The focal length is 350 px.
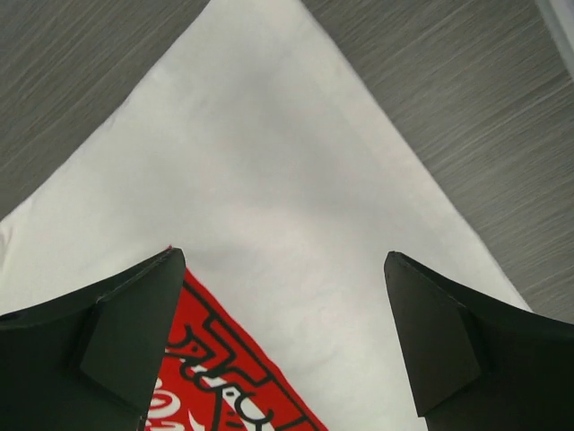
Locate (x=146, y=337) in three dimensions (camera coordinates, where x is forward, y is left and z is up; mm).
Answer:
(112, 46, -39)

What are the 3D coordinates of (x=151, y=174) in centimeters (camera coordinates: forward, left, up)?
(31.1, 12.2, 3.6)

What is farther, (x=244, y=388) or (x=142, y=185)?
(x=244, y=388)

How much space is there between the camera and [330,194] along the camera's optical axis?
11.75 inches

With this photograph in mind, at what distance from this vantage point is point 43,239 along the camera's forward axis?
34.2cm

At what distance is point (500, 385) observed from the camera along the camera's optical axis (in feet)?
0.23

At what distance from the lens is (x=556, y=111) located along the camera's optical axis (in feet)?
0.86

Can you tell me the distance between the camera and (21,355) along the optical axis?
0.06 m

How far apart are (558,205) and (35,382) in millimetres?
345

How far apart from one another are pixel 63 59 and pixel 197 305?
0.810 ft

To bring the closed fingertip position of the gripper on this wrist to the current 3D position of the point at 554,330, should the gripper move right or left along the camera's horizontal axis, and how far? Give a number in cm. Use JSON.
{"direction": "right", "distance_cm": 5.5}

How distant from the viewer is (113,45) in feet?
0.94

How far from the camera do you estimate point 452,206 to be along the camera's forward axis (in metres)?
0.29

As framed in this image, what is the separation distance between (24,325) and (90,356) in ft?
0.06

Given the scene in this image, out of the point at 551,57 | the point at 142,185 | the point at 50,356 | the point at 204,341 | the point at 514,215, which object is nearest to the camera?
the point at 50,356

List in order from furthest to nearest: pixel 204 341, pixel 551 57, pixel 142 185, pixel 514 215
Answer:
1. pixel 204 341
2. pixel 142 185
3. pixel 514 215
4. pixel 551 57

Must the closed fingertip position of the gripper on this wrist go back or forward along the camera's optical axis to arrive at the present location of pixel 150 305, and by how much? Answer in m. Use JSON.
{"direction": "back", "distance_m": 0.034}

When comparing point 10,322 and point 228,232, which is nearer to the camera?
point 10,322

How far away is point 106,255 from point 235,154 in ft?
0.54

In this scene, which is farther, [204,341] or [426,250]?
[204,341]

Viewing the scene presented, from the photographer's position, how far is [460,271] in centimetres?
30.4

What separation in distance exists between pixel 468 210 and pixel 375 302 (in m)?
0.11

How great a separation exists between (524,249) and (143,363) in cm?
30.7

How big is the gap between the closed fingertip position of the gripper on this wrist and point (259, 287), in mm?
188

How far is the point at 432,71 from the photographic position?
0.869 feet

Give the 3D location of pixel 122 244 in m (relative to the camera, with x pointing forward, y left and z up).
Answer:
(0.333, 0.158, -0.028)

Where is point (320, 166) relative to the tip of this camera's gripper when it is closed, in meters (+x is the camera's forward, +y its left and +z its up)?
(0.144, -0.030, 0.058)
